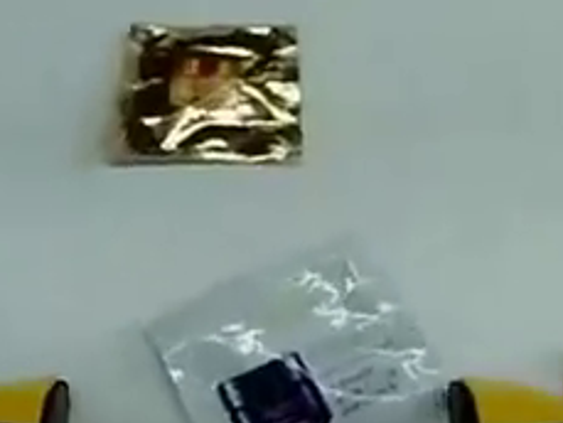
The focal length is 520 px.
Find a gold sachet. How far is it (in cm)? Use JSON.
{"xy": [212, 92], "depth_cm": 17.8}
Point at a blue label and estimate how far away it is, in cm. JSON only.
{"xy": [298, 384], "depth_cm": 12.3}
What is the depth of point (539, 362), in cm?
12.5
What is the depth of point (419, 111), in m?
0.176
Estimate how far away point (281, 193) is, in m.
0.157
